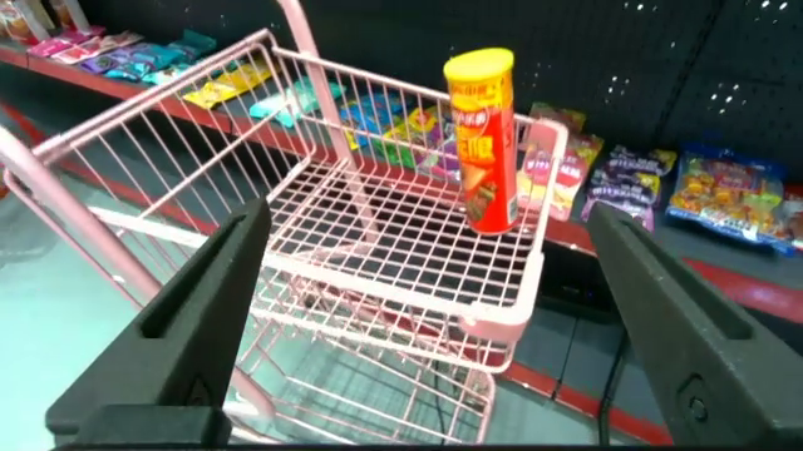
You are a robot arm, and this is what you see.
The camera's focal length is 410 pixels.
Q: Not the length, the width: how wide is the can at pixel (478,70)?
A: I'd say 60 millimetres.
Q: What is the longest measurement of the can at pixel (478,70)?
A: 209 millimetres or so.
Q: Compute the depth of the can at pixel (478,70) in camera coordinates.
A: Roughly 395 millimetres from the viewpoint.
